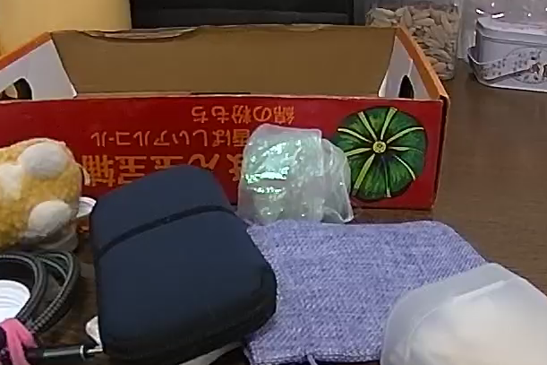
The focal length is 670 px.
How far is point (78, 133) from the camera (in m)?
0.393
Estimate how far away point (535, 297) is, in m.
0.238
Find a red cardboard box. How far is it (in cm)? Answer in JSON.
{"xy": [188, 132], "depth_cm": 38.7}
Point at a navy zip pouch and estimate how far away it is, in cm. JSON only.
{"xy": [179, 280], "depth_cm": 26.5}
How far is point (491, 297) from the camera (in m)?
0.239
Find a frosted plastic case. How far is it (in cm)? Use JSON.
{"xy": [510, 360], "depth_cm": 21.2}
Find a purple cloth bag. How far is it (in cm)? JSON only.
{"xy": [363, 284], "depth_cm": 30.4}
